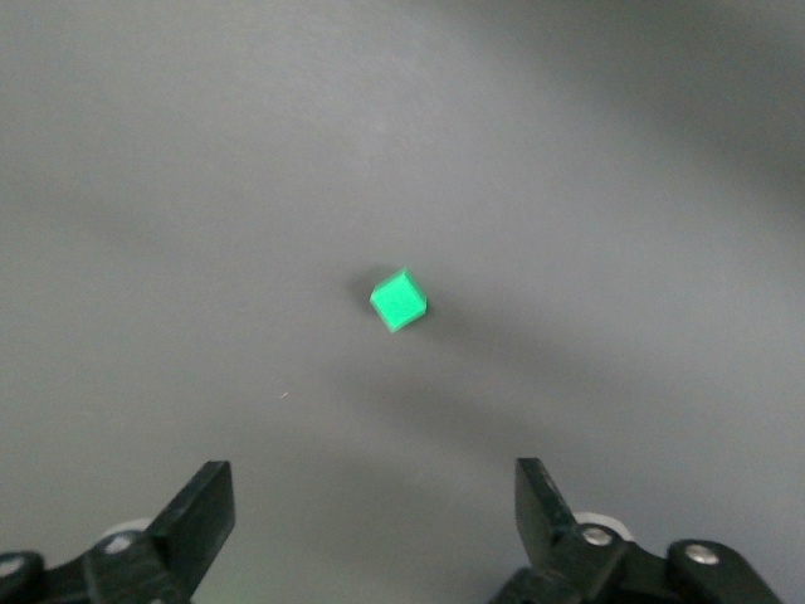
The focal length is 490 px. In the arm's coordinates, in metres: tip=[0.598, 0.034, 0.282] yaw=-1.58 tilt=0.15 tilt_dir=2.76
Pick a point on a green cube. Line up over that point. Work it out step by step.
Green cube: at (398, 298)
Where the gripper would land: (411, 307)
Gap right in the picture ≈ -0.012 m
Gap up in the picture ≈ 0.008 m
Picture right, in the arm's axes = (cos(yaw), sin(yaw)) = (cos(-1.58), sin(-1.58)) = (-0.009, -1.000)
Picture up, in the arm's axes = (-sin(yaw), cos(yaw)) = (1.000, -0.009)
Move = gap right × picture right + gap up × picture up = -0.012 × (-0.009, -1.000) + 0.008 × (1.000, -0.009) = (0.008, 0.012) m
New position = tip + move = (0.598, 0.034) + (0.008, 0.012) = (0.606, 0.046) m
Length of the move = √(0.008² + 0.012²) = 0.014 m
Lined up to begin with (within 0.02 m)? 0.014 < 0.02, so yes
